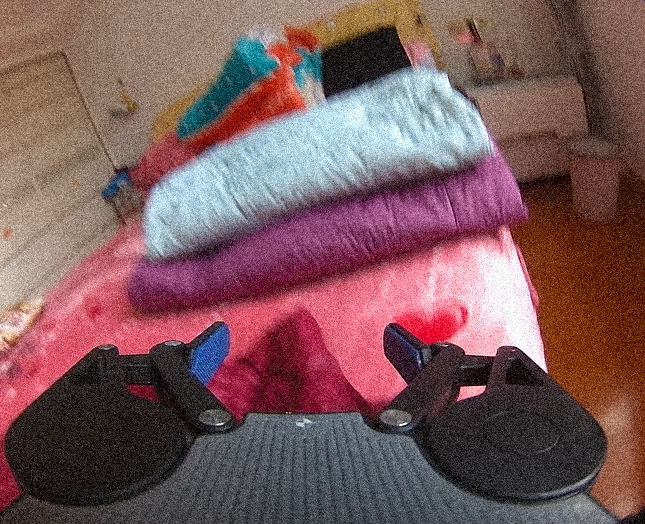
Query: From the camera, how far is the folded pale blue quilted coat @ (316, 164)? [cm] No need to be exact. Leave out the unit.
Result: 29
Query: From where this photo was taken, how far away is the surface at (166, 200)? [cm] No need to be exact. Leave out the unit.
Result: 35
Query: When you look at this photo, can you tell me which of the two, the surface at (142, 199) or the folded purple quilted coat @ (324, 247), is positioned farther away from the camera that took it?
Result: surface at (142, 199)
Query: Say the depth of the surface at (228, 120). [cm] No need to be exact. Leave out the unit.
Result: 111
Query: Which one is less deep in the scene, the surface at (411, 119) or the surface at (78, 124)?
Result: surface at (411, 119)
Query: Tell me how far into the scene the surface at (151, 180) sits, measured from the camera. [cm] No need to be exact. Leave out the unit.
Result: 150
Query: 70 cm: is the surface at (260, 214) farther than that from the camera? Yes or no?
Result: No
